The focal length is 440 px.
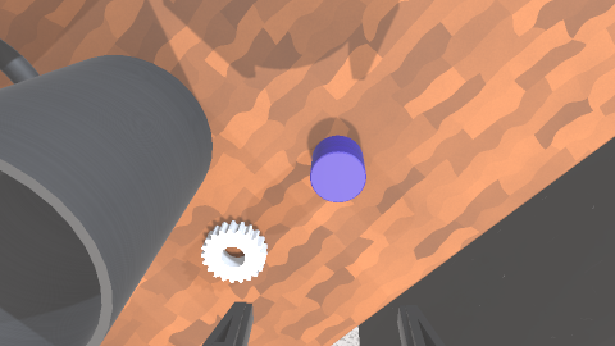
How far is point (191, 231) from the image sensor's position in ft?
0.80

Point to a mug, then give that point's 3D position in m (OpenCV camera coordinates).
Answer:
[9,242], at (-0.120, 0.028, 0.183)

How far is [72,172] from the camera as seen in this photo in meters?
0.12

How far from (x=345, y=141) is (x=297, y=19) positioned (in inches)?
2.32

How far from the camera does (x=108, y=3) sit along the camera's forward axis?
19.8cm

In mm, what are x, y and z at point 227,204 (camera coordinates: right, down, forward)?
(-42, 17, 236)

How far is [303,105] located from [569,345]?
1.575 ft

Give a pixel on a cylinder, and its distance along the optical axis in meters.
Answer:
(337, 169), 0.200 meters

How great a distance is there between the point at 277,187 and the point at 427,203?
0.260 feet

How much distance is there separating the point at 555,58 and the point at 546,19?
0.72 inches

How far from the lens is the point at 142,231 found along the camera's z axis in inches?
5.58

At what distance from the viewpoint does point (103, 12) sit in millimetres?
199

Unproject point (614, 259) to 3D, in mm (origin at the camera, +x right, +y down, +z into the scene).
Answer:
(379, 107, 528)

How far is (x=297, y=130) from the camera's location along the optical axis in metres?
0.22

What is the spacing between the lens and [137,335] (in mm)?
277

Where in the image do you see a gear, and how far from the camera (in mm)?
[228, 262], 244 mm

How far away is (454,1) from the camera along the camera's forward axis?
189 mm
